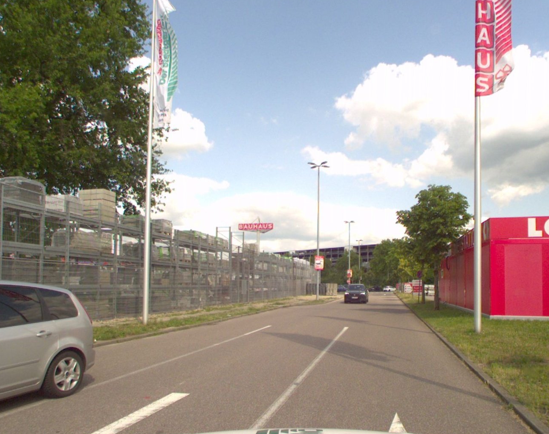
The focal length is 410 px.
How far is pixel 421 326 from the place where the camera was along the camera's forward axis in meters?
14.6

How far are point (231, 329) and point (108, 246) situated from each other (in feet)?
21.3

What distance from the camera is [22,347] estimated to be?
4.88 m

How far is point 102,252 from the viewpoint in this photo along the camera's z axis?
16516 mm

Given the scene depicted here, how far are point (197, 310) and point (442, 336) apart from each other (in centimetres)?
1427

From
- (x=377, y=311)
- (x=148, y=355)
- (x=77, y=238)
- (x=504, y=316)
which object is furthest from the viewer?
(x=377, y=311)

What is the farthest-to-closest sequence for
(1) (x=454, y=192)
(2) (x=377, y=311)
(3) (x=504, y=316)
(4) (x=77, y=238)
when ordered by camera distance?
(2) (x=377, y=311)
(1) (x=454, y=192)
(4) (x=77, y=238)
(3) (x=504, y=316)

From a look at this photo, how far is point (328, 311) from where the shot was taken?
23.5 meters

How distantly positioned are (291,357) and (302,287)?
144 feet

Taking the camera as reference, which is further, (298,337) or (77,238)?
(77,238)

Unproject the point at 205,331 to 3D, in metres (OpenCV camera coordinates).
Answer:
(-2.32, 3.82, 13.63)

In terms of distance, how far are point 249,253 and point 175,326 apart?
17.3 metres

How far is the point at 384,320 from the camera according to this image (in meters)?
17.1

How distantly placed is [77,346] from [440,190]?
19.2 metres

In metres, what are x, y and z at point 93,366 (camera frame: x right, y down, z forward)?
(-2.69, 2.19, 5.97)

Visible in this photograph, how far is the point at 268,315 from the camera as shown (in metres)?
20.8

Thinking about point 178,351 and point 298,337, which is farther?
point 298,337

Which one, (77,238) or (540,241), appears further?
(77,238)

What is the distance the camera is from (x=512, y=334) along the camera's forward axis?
10.5 meters

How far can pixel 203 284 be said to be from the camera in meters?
23.8

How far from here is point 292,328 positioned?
1395 centimetres

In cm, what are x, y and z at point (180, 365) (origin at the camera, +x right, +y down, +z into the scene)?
(-177, 278, 758)

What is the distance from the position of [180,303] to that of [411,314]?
1191cm
